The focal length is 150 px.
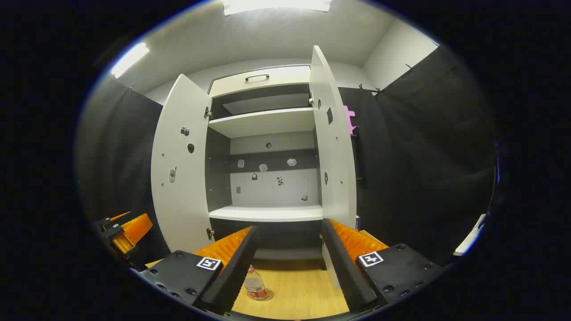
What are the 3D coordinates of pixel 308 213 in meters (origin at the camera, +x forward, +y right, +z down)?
(0.558, 0.095, 0.235)

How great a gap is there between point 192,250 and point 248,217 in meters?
0.285

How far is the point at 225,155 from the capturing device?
0.735 meters

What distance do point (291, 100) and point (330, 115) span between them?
460mm

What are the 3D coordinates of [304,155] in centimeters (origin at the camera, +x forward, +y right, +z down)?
(77.3, 9.7, -5.1)

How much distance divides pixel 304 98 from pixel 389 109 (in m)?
0.842

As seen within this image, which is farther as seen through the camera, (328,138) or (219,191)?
(219,191)

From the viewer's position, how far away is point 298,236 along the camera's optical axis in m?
0.678

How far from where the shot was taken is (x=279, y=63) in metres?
1.682

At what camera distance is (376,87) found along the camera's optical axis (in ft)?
4.820

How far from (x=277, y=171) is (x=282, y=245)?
17.69 inches

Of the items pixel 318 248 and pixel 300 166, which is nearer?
pixel 318 248

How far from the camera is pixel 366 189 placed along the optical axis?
89.3 centimetres

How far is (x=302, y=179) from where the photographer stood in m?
0.762

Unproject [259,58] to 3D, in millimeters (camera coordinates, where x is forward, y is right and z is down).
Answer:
(1680, -442, -1974)

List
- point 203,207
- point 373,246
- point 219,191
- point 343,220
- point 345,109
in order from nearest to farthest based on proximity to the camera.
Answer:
point 373,246 → point 343,220 → point 203,207 → point 219,191 → point 345,109

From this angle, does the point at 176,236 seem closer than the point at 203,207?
Yes

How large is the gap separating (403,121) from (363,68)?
1751 mm

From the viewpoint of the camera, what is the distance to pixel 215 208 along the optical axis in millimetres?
586

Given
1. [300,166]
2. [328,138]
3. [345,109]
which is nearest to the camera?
[328,138]

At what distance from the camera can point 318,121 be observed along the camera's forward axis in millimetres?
463

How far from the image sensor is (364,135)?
95.2 cm

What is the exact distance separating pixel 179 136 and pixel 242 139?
44.8 cm
